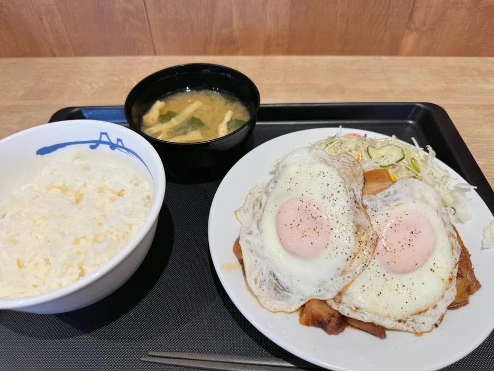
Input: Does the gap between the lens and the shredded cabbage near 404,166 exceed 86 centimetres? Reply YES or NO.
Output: NO.
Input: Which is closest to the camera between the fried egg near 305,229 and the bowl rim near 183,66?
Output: The fried egg.
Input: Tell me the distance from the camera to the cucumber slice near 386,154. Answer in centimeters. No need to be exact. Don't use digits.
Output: Thirty-seven centimetres.
